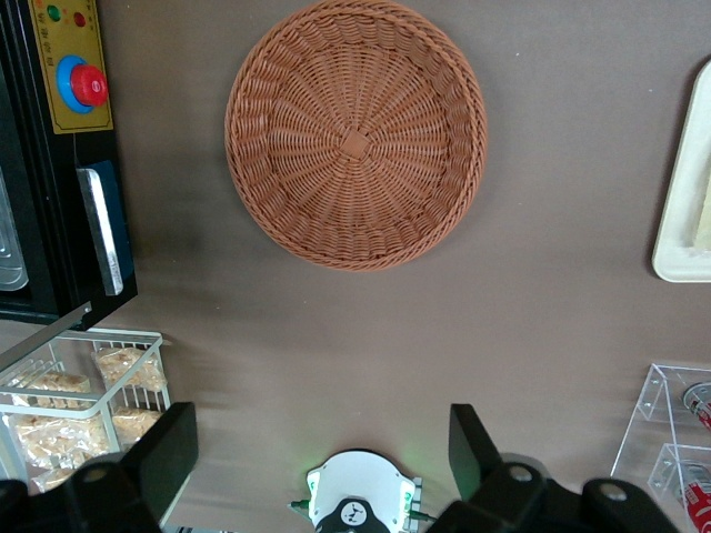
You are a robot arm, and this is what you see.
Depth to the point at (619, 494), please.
9.3 centimetres
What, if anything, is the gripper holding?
Nothing
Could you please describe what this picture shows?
The picture shows an overhead view of a grey-brown surface with a round woven basket, a black appliance with a yellow control panel, a white wire rack of wrapped food, a white tray, a clear holder with red cans, a white rounded device and black gripper parts at the lower edge.
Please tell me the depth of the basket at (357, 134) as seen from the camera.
50.7 centimetres
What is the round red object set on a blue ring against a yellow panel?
A push button
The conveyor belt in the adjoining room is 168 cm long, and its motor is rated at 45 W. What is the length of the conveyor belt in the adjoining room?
The conveyor belt in the adjoining room is 168 cm long.
